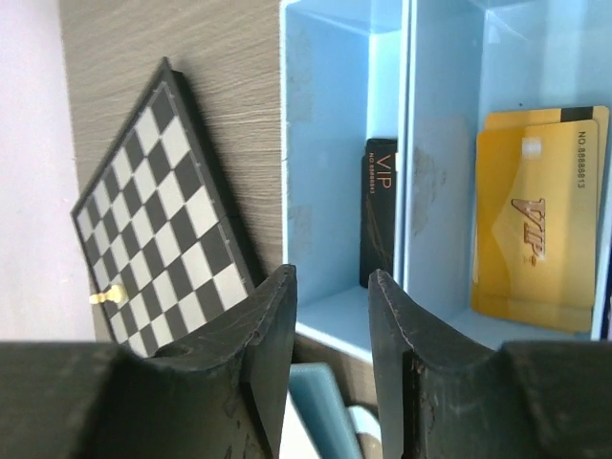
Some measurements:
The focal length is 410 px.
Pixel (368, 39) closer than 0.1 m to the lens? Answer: no
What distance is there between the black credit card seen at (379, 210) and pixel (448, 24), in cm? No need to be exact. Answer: 11 cm
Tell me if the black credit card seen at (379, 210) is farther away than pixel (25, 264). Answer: no
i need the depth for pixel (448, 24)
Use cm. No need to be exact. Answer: 17 cm
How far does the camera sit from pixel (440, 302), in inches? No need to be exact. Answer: 8 in
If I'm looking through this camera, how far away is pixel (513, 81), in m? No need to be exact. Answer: 0.19 m
